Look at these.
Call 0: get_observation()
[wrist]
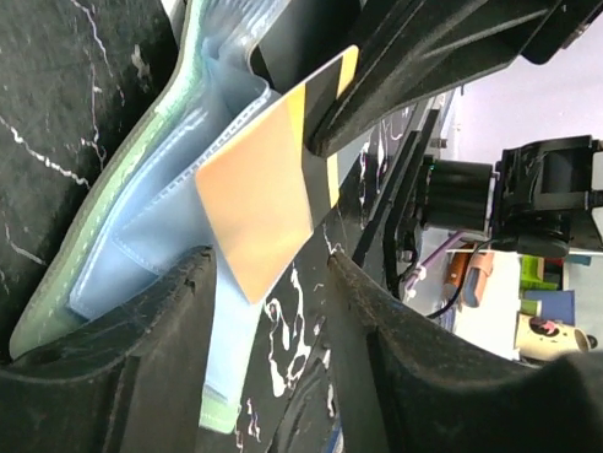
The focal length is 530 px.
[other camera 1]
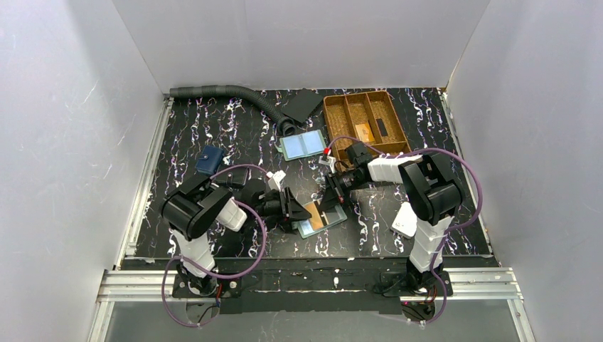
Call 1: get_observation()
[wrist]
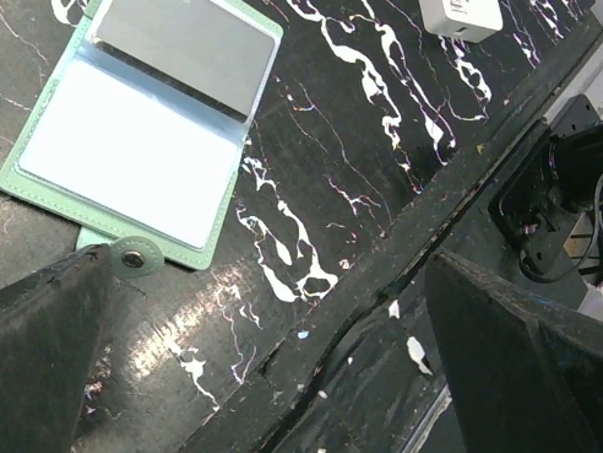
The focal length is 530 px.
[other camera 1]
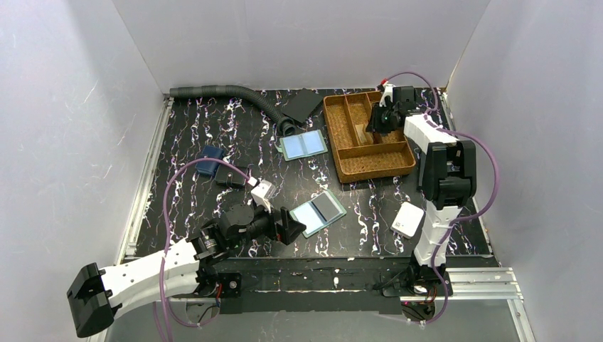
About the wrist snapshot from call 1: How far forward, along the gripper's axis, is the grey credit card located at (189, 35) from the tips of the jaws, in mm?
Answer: 157 mm.
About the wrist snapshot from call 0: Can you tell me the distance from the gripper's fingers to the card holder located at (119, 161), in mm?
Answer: 52 mm.
